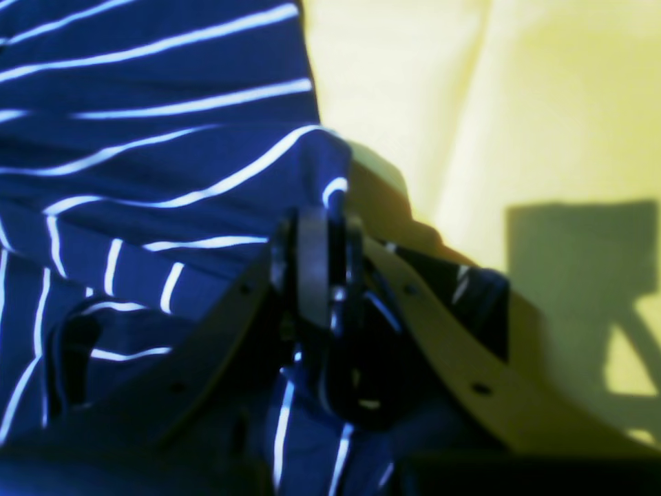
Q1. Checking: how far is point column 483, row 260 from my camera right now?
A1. 14.1 centimetres from the camera.

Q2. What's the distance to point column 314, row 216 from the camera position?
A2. Somewhere near 9.7 centimetres.

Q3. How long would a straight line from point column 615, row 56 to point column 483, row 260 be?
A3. About 8.2 centimetres.

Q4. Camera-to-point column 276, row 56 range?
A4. I'd estimate 14.3 centimetres.

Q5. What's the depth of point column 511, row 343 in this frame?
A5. Roughly 14.1 centimetres.

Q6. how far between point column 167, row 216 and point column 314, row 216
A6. Just about 8.0 centimetres.

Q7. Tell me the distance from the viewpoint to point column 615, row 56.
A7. I'd estimate 12.9 centimetres.

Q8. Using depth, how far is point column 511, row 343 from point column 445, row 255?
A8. 4.0 centimetres or so.

